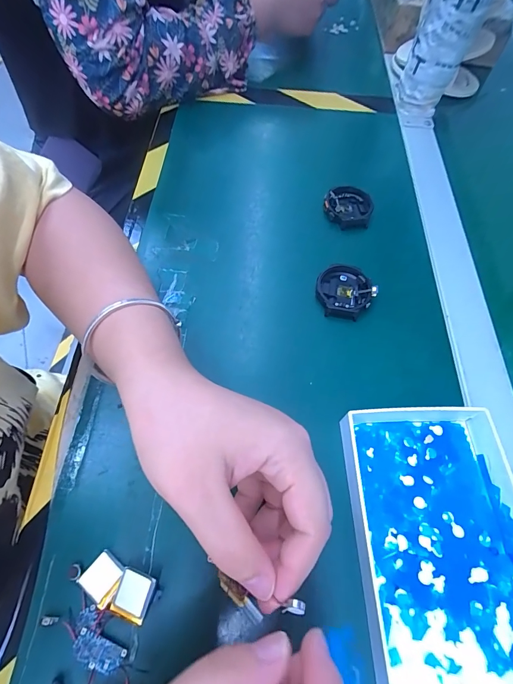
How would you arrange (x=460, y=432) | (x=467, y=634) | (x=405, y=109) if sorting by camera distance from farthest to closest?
1. (x=405, y=109)
2. (x=460, y=432)
3. (x=467, y=634)

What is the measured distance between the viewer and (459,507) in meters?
0.228

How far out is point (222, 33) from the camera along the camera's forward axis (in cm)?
40.1

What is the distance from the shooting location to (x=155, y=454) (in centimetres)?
15.7

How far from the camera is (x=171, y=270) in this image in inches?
12.33

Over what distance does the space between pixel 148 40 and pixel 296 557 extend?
48.9 cm

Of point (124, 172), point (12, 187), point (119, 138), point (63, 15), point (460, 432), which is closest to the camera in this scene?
point (12, 187)

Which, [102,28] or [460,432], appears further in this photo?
[102,28]

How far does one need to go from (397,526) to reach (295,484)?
116 millimetres

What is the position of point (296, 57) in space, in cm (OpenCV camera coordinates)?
(5.8, -41.3, 49.7)

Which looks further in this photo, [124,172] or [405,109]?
[124,172]

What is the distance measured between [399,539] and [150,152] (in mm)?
434

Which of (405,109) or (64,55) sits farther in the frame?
(405,109)

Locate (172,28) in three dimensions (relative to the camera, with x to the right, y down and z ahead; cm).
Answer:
(-9.4, -35.1, 38.5)

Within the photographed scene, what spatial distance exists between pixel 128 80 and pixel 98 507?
16.87 inches

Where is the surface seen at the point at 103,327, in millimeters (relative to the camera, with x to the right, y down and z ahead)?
(-90, -9, 202)

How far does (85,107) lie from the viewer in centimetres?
46.3

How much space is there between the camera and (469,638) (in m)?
0.193

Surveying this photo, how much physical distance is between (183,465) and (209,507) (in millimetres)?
20

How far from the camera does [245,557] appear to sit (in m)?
0.141

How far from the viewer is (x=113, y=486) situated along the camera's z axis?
0.234 meters

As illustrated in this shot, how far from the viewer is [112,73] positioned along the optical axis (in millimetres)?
374

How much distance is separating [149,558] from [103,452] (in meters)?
0.076
